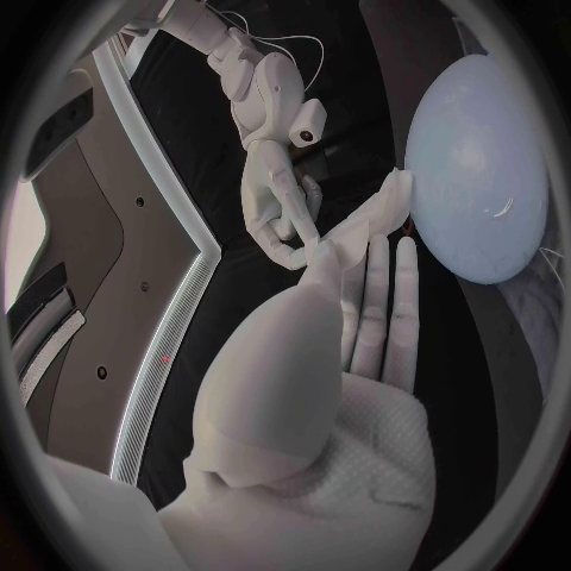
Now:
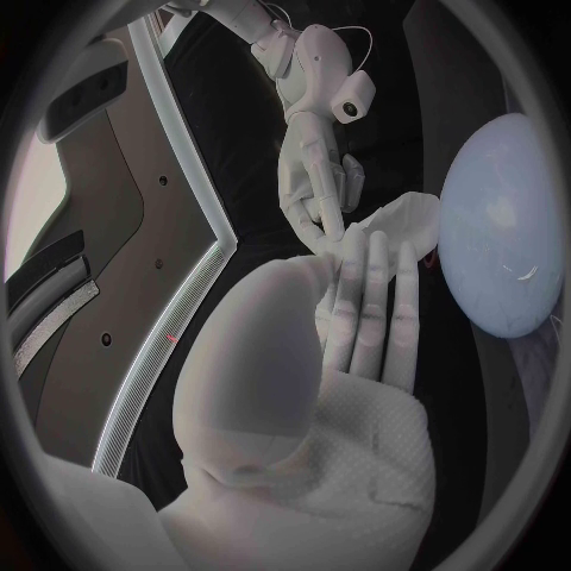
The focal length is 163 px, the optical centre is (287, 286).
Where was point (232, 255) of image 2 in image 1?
[217, 264]
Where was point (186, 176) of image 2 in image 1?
[162, 194]
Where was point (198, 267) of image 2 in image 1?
[184, 282]
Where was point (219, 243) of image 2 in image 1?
[203, 255]
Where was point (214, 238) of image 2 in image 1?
[197, 251]
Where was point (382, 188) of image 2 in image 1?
[357, 171]
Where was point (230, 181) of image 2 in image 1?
[206, 191]
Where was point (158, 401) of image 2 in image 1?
[162, 426]
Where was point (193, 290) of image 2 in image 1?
[182, 307]
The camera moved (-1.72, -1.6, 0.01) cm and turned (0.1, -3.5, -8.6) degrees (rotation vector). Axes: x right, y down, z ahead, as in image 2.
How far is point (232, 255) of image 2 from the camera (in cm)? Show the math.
In image 1: (217, 264)
Lens distortion: small
Without the rotation = (217, 264) rotated by (-0.1, 3.5, 8.6) degrees = (232, 256)
Shift in y = 256 - 255 = 1 px, too small to triangulate
Estimated depth ≈ 157.1 cm
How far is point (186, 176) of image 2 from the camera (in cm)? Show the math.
In image 1: (162, 194)
Lens distortion: too large to triangulate
Estimated depth ≈ 114.6 cm
